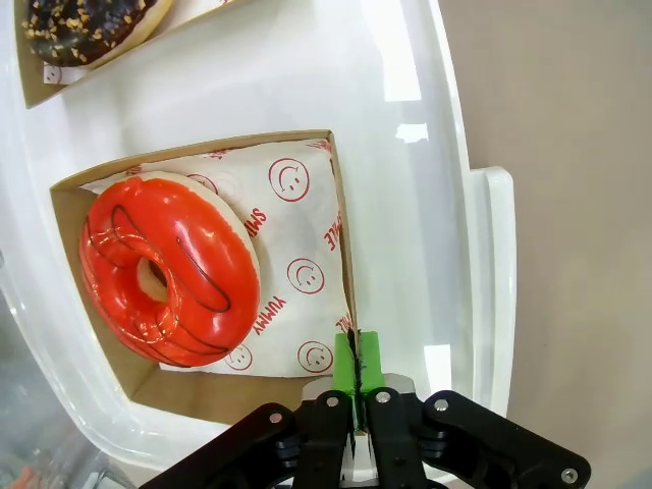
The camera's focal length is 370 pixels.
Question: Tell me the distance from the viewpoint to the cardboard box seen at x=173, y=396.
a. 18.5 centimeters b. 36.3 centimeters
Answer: a

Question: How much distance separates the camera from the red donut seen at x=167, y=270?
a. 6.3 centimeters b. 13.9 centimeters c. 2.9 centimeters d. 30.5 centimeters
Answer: b

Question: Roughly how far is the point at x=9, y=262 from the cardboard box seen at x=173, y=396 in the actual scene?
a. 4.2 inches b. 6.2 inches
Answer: b

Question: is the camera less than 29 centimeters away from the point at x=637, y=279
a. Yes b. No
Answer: a

